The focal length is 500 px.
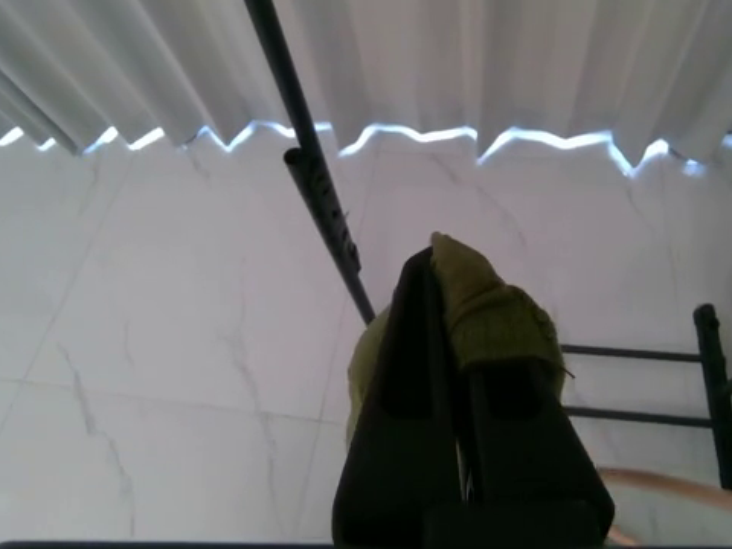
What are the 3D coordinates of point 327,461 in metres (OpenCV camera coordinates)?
(-0.083, 0.421, 1.107)

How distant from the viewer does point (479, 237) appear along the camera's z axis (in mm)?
1311

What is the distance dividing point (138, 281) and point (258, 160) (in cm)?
50.6

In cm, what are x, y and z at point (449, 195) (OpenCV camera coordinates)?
(24.3, -22.5, 139.5)

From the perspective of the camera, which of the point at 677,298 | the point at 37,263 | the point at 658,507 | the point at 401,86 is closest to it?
the point at 658,507

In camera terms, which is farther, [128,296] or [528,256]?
[128,296]

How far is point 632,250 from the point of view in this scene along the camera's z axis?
4.004 ft

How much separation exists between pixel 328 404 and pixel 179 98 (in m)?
1.023

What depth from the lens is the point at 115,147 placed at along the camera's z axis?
1685 millimetres

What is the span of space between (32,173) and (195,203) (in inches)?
24.81

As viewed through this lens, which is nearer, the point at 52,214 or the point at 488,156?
the point at 488,156

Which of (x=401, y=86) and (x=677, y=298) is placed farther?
(x=401, y=86)

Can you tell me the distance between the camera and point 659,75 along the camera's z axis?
110.0 cm

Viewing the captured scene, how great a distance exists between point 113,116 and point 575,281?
1.470m

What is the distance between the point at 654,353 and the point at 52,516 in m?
1.433

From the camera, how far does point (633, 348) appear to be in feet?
3.624

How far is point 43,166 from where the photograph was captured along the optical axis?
5.578 feet

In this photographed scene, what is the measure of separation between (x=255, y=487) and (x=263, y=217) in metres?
0.738

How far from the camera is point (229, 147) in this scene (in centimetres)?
161.0

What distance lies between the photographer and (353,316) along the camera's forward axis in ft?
4.161

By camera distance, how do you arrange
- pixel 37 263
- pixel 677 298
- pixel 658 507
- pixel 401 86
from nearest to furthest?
pixel 658 507, pixel 677 298, pixel 401 86, pixel 37 263

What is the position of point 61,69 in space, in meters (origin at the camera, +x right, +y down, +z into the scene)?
(-0.857, -0.582, 1.440)

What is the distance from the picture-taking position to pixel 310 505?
1.068 m
